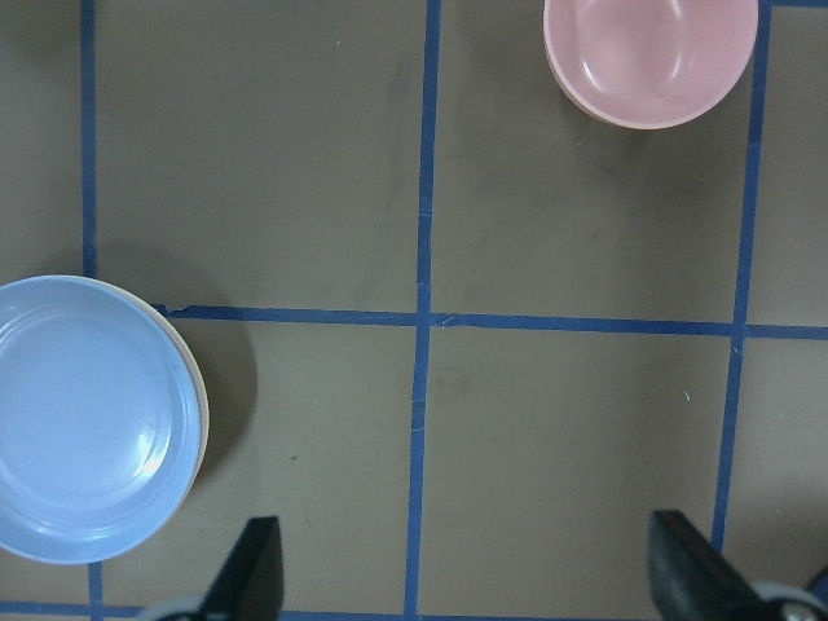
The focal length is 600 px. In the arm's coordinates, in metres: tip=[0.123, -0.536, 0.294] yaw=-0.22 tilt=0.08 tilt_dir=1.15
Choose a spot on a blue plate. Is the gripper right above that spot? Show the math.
Blue plate: pixel (105, 401)
Spot straight below the gripper: (428, 373)
Gap right in the picture ≈ -0.239 m
Gap up in the picture ≈ -0.013 m
Picture right, in the arm's axes = (cos(yaw), sin(yaw)) = (cos(-0.22), sin(-0.22)) = (0.976, -0.218)
Picture up, in the arm's axes = (-sin(yaw), cos(yaw)) = (0.218, 0.976)
Move = gap right * picture right + gap up * picture up = -0.239 * (0.976, -0.218) + (-0.013) * (0.218, 0.976) = (-0.236, 0.039) m
Target = tip + move = (0.123, -0.536) + (-0.236, 0.039) = (-0.113, -0.497) m
Distance to move = sqrt((-0.236)^2 + 0.039^2) = 0.239 m
Lined up (within 0.02 m)? 0.239 >= 0.02, so no
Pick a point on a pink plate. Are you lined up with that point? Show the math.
Pink plate: pixel (639, 64)
Spot straight below the gripper: (428, 373)
Gap right in the picture ≈ 0.157 m
Gap up in the picture ≈ 0.221 m
Picture right, in the arm's axes = (cos(yaw), sin(yaw)) = (cos(-0.22), sin(-0.22)) = (0.976, -0.218)
Picture up, in the arm's axes = (-sin(yaw), cos(yaw)) = (0.218, 0.976)
Move = gap right * picture right + gap up * picture up = 0.157 * (0.976, -0.218) + 0.221 * (0.218, 0.976) = (0.201, 0.181) m
Target = tip + move = (0.123, -0.536) + (0.201, 0.181) = (0.324, -0.355) m
Distance to move = sqrt(0.201^2 + 0.181^2) = 0.270 m
Lined up (within 0.02 m)? 0.270 >= 0.02, so no
